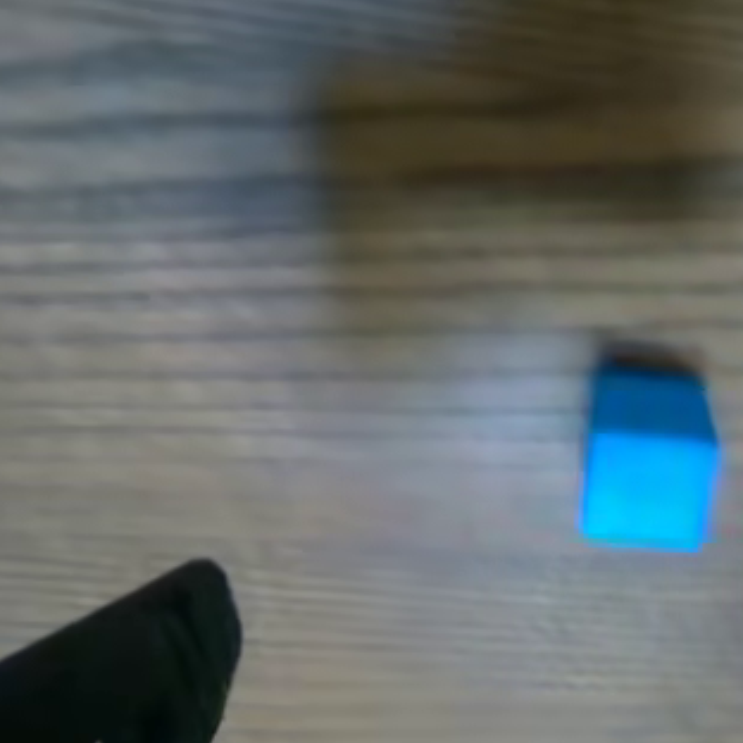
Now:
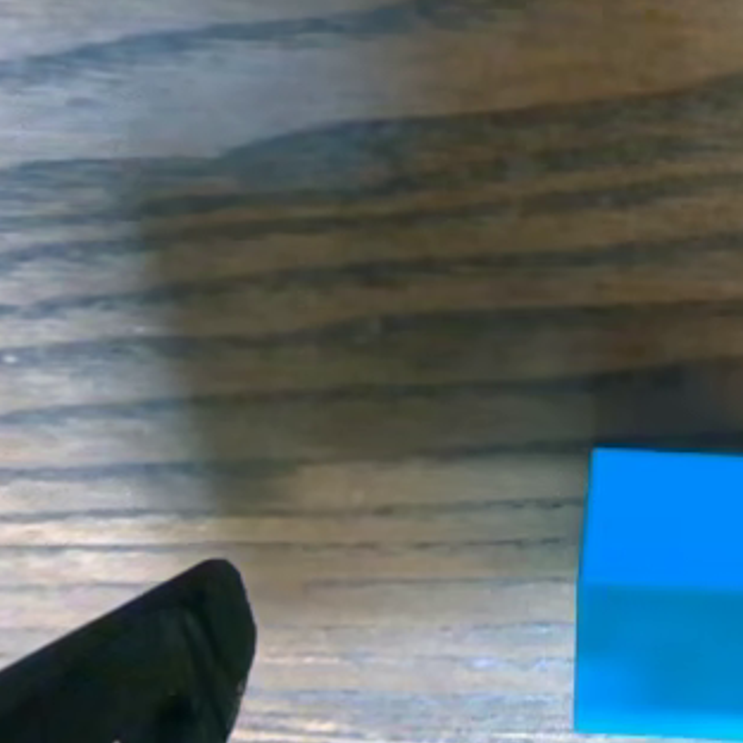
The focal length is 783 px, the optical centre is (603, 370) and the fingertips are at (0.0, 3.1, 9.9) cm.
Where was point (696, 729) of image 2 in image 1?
[654, 536]
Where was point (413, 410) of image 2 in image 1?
[482, 344]
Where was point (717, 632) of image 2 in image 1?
[671, 472]
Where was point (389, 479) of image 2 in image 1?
[463, 389]
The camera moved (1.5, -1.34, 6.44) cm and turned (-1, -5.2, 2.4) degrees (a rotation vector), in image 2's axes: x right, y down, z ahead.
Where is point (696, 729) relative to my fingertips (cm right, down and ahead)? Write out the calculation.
Same point in image 1: (654, 536)
Lens distortion: small
Without the rotation = (654, 536) rotated by (1, 5.2, -2.4) degrees = (732, 520)
Shift in y = 520 - 729 = -209 px
Pixels from centre = 520 - 370 = 150 px
Depth = (focal length * move down - pixels from centre * move ahead) / shift = (783 * (-1.34) - 150 * 6.44) / (-209) = (-1049.22 - 966) / (-209) = -2015.22 / (-209) = 9.6 cm
Right of the camera = (x - centre x) * depth / focal length = (696 - 603) * 9.6 / 783 = 1.1 cm
Down from the camera = (y - centre y) * depth / focal length = (729 - 370) * 9.6 / 783 = 4.4 cm
Offset = (right, down, depth) - fingertips = (1.1, 4.4, 9.6) - (0.0, 3.1, 9.9) = (1.1, 1.3, -0.3) cm
Between the fingers? maybe
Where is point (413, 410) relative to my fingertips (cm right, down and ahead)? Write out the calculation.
Same point in image 1: (482, 344)
Lens distortion: small
Without the rotation = (482, 344) rotated by (1, 5.2, -2.4) degrees = (553, 334)
Shift in x = 553 - 413 = 140 px
Pixels from centre = 553 - 603 = -50 px
Depth = (focal length * move right - pixels from centre * move ahead) / shift = (783 * 1.5 - (-50) * 6.44) / 140 = (1174.5 - (-322)) / 140 = 1496.5 / 140 = 10.7 cm
Right of the camera = (x - centre x) * depth / focal length = (413 - 603) * 10.7 / 783 = -2.6 cm
Down from the camera = (y - centre y) * depth / focal length = (410 - 370) * 10.7 / 783 = 0.5 cm
Offset = (right, down, depth) - fingertips = (-2.6, 0.5, 10.7) - (0.0, 3.1, 9.9) = (-2.6, -2.6, 0.8) cm
Between the fingers? no
